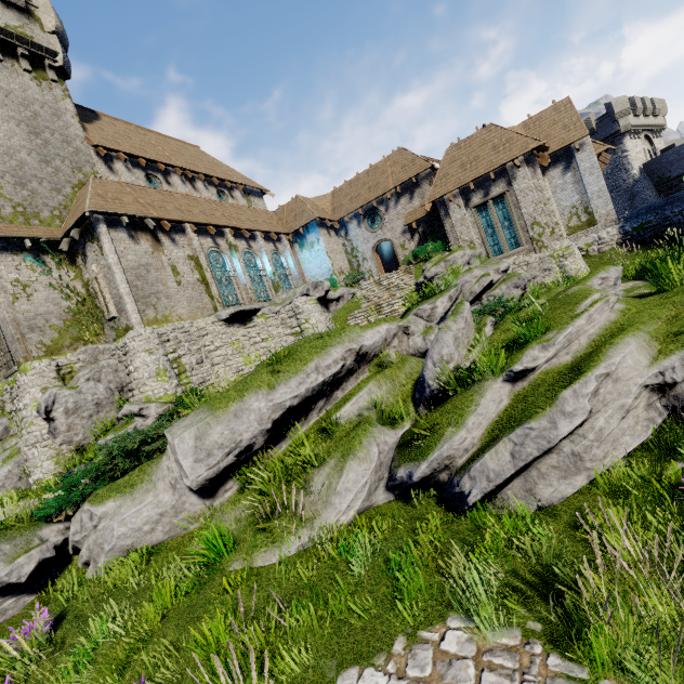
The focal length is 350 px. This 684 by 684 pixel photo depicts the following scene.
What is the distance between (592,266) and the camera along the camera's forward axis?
19.9 m

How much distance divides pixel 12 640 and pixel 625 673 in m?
8.59

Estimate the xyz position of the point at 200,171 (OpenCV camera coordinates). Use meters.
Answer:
(-10.89, -13.13, 26.63)

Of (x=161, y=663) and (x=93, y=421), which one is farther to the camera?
(x=93, y=421)

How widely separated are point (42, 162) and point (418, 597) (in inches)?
975

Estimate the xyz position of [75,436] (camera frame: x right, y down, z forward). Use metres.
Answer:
(-10.93, 3.87, 14.17)

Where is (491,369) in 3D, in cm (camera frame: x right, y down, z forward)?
(295, 54, 683)

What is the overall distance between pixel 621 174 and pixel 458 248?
2889cm

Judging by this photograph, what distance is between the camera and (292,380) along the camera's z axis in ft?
27.9

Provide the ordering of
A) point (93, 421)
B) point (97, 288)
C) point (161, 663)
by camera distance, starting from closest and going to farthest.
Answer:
point (161, 663)
point (93, 421)
point (97, 288)

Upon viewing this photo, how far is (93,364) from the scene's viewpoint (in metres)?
16.1

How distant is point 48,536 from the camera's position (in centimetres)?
800

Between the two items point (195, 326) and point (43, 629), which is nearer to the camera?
point (43, 629)

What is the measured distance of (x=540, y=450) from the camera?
5288 millimetres

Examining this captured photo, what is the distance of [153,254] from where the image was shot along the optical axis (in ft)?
60.0

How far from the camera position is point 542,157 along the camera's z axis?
20.8 m

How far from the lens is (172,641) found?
5074 millimetres

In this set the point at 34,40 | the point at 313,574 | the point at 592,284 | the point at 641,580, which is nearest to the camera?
the point at 641,580

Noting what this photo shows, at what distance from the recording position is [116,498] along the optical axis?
7.93 meters

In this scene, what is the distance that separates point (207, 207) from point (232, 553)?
22655mm

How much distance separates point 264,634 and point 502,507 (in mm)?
4092

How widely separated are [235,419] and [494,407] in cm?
557

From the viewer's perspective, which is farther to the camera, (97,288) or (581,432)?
(97,288)
